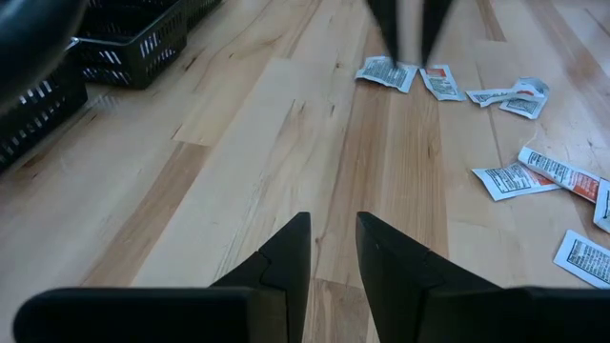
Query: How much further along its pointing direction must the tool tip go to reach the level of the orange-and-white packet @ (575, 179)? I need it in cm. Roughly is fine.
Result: 11
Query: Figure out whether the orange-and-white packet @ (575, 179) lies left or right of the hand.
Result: right
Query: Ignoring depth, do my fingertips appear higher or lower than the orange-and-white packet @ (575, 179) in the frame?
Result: lower
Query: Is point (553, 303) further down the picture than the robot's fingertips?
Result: yes
